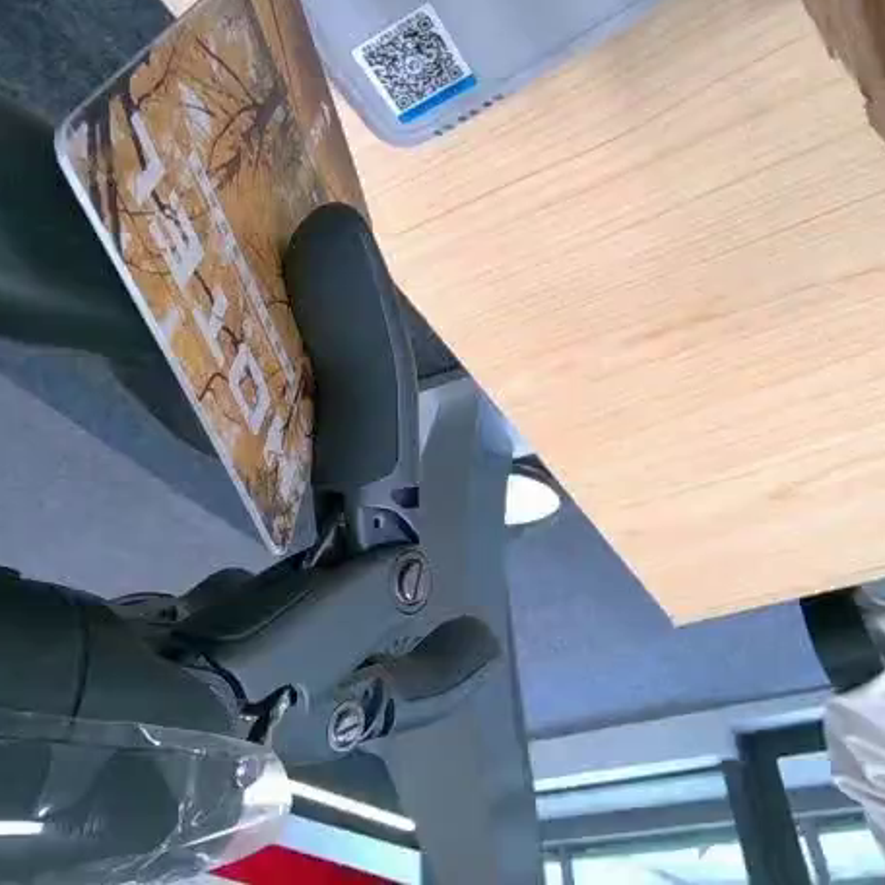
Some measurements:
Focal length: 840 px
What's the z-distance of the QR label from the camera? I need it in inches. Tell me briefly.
Roughly 8.2 in.
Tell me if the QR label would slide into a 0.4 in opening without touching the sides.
no
